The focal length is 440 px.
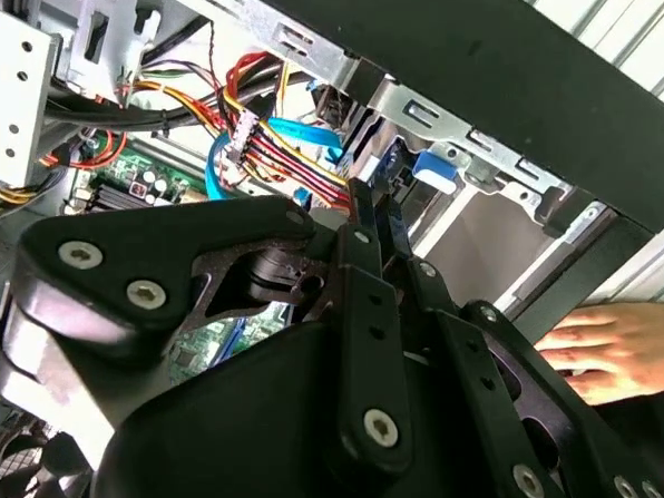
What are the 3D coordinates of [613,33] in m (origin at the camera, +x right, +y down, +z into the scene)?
(0.189, -0.144, 0.287)

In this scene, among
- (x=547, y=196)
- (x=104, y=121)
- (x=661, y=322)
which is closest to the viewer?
(x=547, y=196)

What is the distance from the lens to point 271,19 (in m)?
0.128

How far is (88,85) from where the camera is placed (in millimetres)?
244

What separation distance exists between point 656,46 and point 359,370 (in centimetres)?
34.5

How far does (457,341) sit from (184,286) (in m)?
0.056

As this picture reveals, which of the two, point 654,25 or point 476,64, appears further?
point 654,25

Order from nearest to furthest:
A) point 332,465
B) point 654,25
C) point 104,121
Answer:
point 332,465 → point 104,121 → point 654,25

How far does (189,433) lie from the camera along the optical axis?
0.062 meters

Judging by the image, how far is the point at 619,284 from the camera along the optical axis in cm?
40.3

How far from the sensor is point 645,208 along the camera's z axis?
15.9 cm

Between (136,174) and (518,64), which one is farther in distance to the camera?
(136,174)

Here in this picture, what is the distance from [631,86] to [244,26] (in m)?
0.121

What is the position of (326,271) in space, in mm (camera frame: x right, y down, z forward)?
(-1, 6, 114)

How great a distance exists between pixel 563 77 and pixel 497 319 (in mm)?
78

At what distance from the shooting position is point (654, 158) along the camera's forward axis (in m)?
0.148

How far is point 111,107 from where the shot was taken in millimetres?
242

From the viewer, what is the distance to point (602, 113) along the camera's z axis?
14.0 cm

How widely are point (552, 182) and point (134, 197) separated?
282 millimetres

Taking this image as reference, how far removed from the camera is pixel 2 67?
14.2 cm

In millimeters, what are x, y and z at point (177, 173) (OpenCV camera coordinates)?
(-113, -56, 323)

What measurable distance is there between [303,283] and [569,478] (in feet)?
0.235
